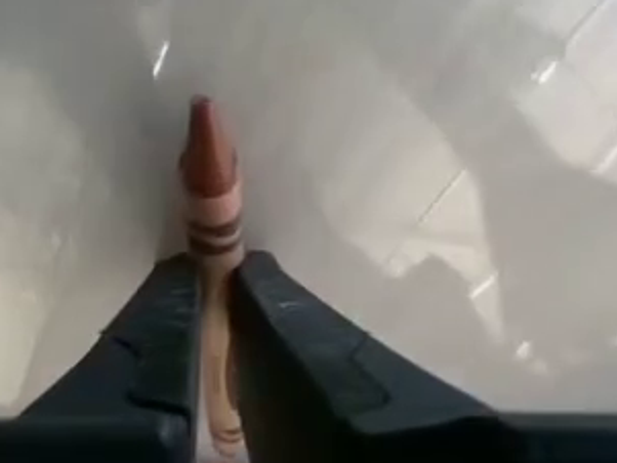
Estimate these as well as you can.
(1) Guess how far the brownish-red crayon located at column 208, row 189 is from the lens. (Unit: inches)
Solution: 3.4 inches.
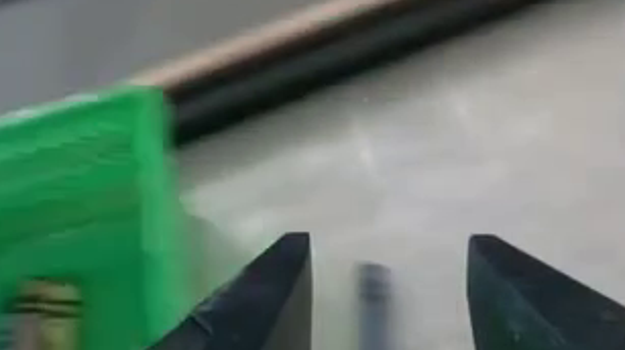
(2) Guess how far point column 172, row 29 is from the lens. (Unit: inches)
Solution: 44.1 inches.
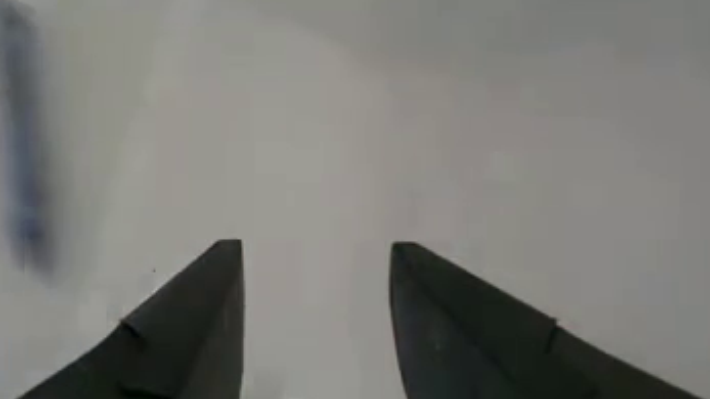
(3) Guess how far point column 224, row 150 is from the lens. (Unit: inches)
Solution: 7.7 inches.
